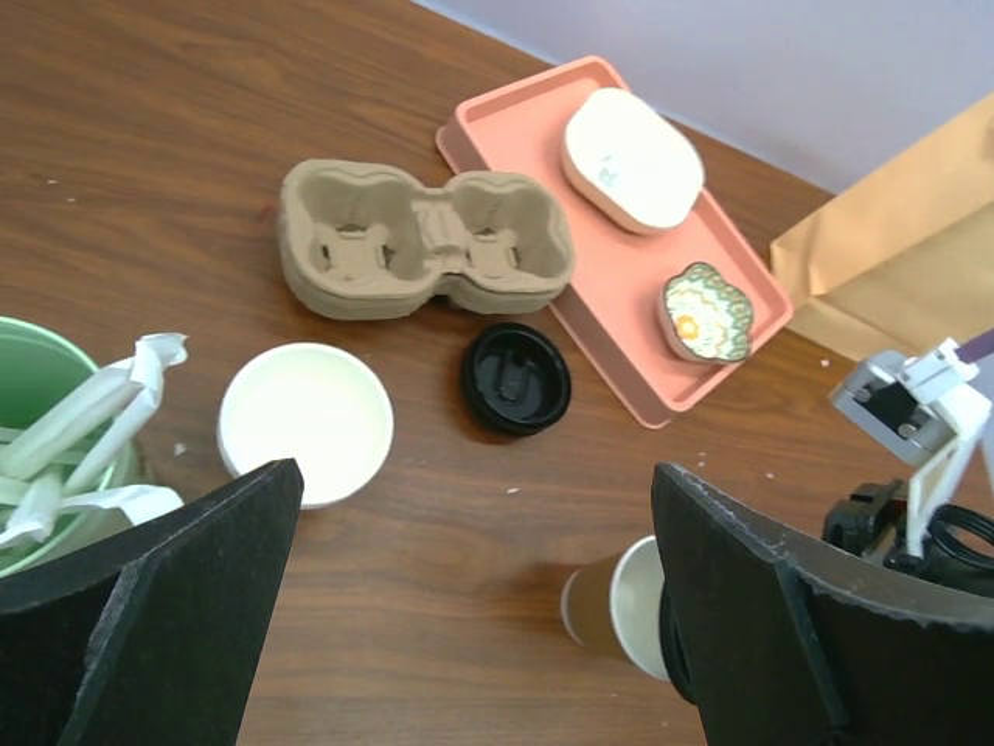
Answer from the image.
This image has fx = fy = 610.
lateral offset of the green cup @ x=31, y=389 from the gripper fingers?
20.6 centimetres to the left

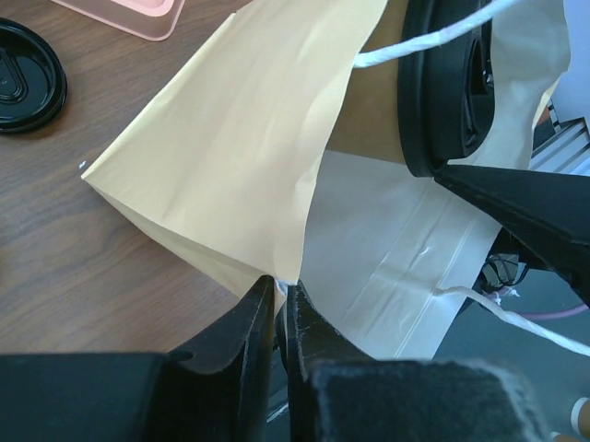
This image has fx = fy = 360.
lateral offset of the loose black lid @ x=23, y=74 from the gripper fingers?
22.3 centimetres to the left

